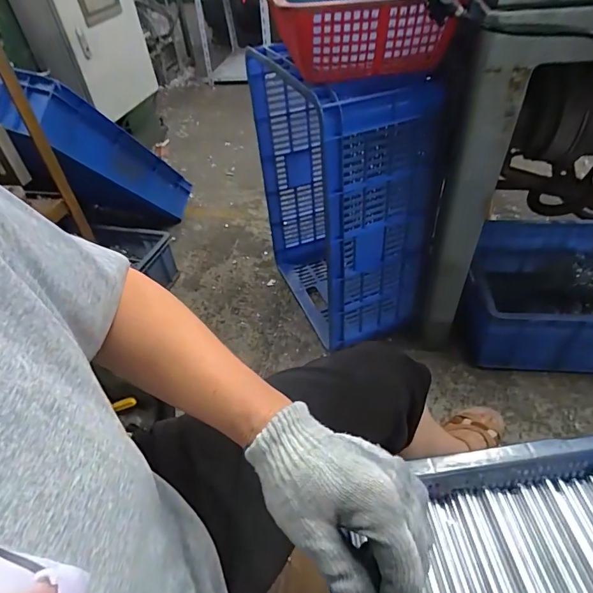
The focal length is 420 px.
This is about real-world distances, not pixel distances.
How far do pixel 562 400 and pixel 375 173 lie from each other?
25.18 inches

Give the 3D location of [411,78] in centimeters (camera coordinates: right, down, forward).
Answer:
(18.4, -34.7, 66.7)

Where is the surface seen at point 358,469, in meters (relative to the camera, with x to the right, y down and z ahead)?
(0.037, 0.103, 0.248)

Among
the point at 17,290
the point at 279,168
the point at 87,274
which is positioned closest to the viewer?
the point at 17,290

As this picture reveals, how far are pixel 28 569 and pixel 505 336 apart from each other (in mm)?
925

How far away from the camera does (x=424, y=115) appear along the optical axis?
2.251ft

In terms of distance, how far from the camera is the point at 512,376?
95.4cm

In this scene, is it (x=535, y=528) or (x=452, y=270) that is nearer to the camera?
(x=535, y=528)

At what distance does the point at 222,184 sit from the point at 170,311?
1.532 meters

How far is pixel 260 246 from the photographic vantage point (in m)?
1.433

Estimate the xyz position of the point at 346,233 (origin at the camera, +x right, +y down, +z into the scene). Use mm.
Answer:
(95, -119, 794)

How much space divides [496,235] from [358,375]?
0.910 metres

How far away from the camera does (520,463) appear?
437 mm

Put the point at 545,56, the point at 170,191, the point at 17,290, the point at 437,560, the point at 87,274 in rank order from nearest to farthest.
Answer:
the point at 17,290 < the point at 87,274 < the point at 437,560 < the point at 545,56 < the point at 170,191

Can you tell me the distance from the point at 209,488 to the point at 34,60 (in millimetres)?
1566

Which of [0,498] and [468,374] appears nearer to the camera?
[0,498]

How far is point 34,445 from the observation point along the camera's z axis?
0.607 feet

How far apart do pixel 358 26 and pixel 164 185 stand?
0.995m

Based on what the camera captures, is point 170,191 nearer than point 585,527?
No

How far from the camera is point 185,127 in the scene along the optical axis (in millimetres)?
2278

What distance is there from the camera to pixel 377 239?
847 millimetres

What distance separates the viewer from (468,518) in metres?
0.441

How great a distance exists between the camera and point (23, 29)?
1.299 metres
